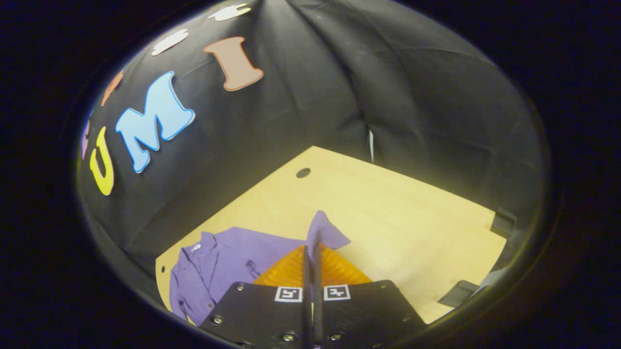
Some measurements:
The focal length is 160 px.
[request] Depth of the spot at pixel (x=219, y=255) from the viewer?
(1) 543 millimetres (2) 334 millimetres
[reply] 2
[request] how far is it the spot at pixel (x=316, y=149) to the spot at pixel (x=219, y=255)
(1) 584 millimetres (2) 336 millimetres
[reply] 1
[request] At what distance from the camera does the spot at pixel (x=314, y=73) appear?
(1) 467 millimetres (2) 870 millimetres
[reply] 1
